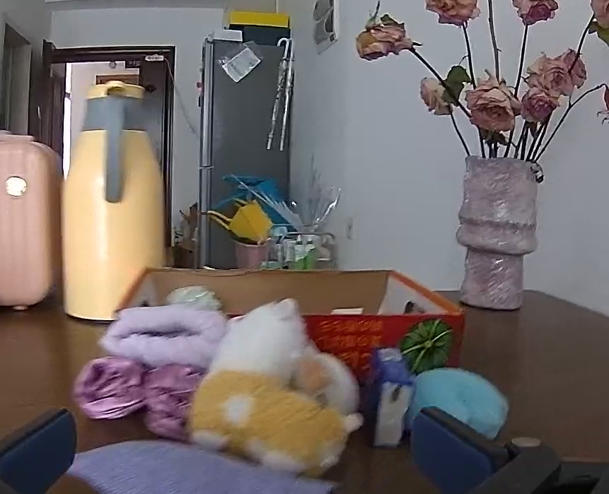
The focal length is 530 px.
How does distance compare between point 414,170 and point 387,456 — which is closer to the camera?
point 387,456

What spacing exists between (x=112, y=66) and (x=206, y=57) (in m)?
2.211

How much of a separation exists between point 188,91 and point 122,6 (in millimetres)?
1076

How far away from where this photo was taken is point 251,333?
0.354 metres

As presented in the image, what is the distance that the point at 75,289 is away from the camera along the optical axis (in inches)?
25.44

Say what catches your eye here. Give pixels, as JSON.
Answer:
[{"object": "pale green ball", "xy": [189, 295]}]

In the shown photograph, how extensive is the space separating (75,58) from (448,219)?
429.8cm

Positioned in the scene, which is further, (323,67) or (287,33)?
(287,33)

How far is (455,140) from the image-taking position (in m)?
1.370

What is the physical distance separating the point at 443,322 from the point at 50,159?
1.787 feet

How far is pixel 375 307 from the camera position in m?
0.712

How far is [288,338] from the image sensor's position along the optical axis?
13.98 inches

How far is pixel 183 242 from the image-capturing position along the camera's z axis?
14.196 ft

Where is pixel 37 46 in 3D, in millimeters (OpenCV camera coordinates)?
(-2243, -1776, 3920)

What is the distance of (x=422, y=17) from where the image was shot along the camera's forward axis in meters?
1.512

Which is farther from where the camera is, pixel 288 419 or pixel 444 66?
pixel 444 66

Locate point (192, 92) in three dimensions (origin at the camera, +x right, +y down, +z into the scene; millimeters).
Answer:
(-1027, -1465, 4745)

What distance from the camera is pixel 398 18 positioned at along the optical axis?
5.534 feet
